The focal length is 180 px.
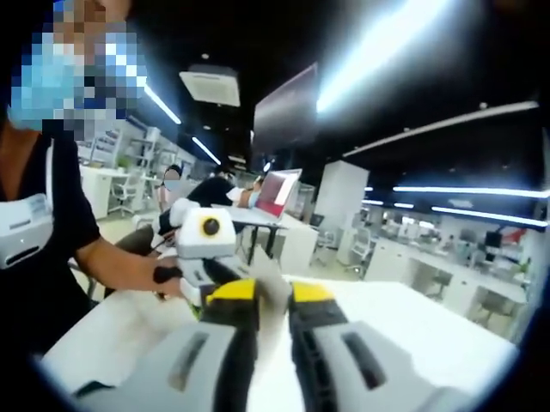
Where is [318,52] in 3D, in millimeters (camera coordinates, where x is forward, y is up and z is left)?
(1465, 1711, -498)

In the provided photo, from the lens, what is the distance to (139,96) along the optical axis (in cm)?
296.6

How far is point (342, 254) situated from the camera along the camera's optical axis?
3695 mm

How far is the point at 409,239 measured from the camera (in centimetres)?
427.6

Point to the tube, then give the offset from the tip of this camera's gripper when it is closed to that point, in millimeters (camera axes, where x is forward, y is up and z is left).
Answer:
(273, 296), offset (-15, -9, 12)

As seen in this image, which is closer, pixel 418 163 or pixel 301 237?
pixel 301 237

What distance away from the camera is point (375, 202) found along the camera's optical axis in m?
5.500

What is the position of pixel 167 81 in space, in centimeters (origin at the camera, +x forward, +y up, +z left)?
(238.4, 231.0, 203.6)

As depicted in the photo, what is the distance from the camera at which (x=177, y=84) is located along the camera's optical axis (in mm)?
2499

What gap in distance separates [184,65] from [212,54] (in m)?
0.627

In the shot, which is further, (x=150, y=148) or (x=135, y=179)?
(x=150, y=148)

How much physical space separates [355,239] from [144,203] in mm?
4935

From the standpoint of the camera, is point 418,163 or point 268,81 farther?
point 418,163

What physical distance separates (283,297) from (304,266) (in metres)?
2.267

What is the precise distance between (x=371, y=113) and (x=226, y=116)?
10.341 ft

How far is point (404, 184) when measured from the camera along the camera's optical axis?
4571mm

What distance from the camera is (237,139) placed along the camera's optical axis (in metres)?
5.347

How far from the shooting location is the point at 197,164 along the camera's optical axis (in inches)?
235.90

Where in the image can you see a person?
(43, 257)
